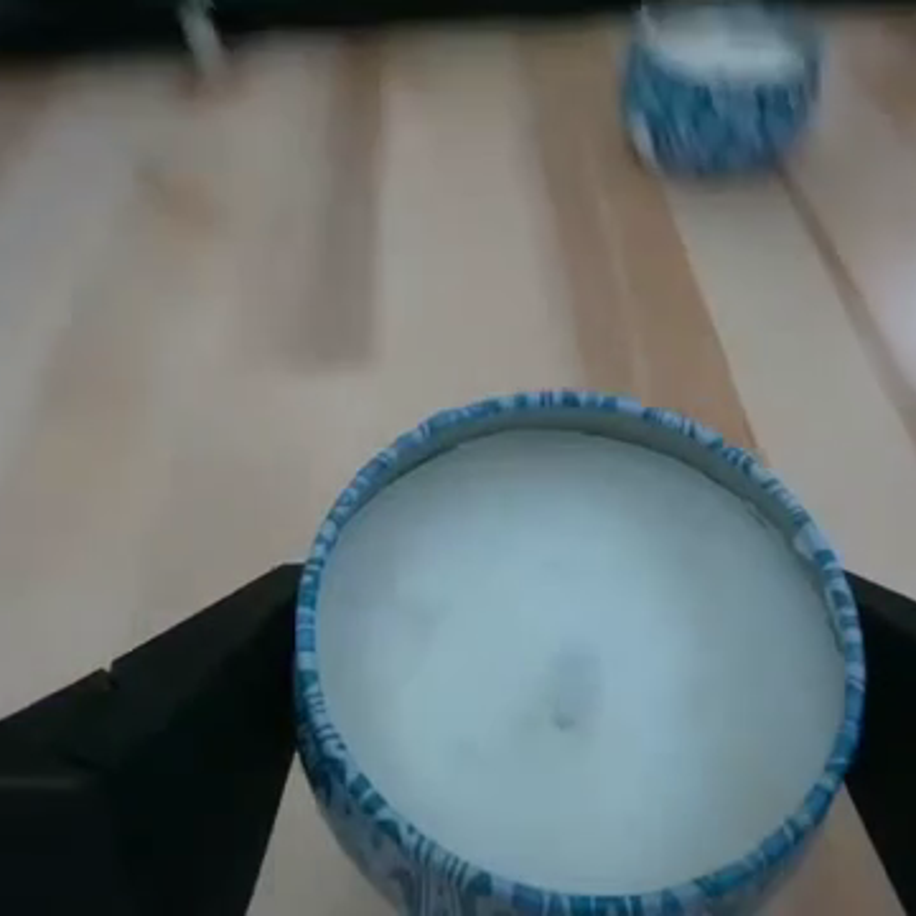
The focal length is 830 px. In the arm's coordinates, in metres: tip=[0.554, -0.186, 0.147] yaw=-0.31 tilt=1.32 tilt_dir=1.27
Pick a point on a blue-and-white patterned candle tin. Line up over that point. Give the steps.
Blue-and-white patterned candle tin: at (573, 647)
Where the gripper would land: (560, 609)
Offset right in the picture ≈ 0.000 m
Offset up in the picture ≈ -0.015 m
Picture right, in the arm's axes = (cos(yaw), sin(yaw)) = (cos(-0.31), sin(-0.31)) = (0.952, -0.305)
Picture up, in the arm's axes = (-sin(yaw), cos(yaw)) = (0.305, 0.952)
Move = offset right * picture right + offset up * picture up = 0.000 * (0.952, -0.305) + (-0.015) * (0.305, 0.952) = (-0.005, -0.014) m
New position = tip + move = (0.554, -0.186) + (-0.005, -0.014) = (0.549, -0.200) m
Distance to move = sqrt((-0.005)^2 + (-0.014)^2) = 0.015 m
Already lined up (within 0.02 m)? 0.015 < 0.02, so yes
